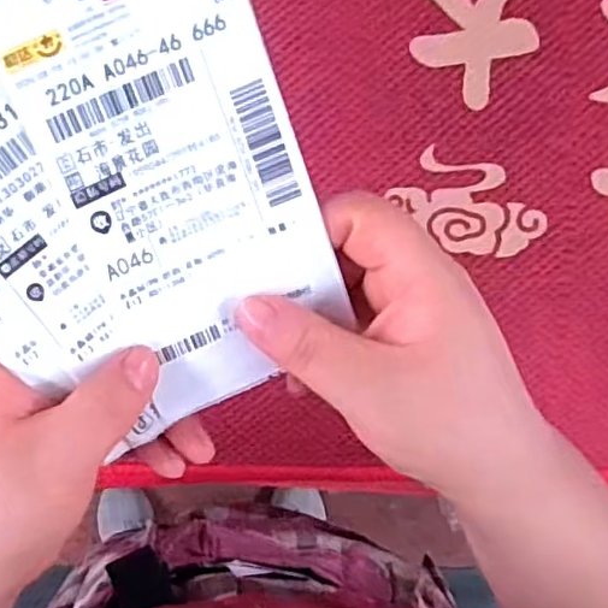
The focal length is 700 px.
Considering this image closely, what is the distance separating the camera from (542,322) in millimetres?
416

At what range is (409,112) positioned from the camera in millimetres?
397

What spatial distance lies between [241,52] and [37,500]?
15.1cm

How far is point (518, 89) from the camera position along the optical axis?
40.8 centimetres

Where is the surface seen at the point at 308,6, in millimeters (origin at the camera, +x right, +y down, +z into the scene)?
(-1, -160, 394)

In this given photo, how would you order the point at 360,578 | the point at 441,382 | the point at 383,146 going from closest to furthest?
1. the point at 441,382
2. the point at 383,146
3. the point at 360,578

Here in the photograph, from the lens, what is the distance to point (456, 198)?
1.306ft

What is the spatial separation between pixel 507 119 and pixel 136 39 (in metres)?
0.253

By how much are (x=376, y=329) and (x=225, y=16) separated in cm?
10.9

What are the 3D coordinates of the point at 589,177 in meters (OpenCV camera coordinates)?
(0.144, -0.066, 0.413)

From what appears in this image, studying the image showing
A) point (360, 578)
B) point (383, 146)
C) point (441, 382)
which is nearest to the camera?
point (441, 382)

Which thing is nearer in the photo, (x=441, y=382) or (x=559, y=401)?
(x=441, y=382)

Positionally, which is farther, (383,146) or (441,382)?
(383,146)

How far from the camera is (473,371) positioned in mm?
232

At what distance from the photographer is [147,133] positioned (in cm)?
21.4

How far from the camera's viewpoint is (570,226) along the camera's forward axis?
0.411 meters

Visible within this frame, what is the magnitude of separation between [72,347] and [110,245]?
36 mm

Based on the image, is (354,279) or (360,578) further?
(360,578)

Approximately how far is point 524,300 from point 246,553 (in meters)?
0.231

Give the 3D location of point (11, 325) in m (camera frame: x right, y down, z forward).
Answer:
(-0.094, 0.007, 0.211)

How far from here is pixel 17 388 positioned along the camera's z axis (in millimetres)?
215

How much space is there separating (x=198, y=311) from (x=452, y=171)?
20.7 cm

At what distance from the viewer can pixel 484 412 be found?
23.3cm
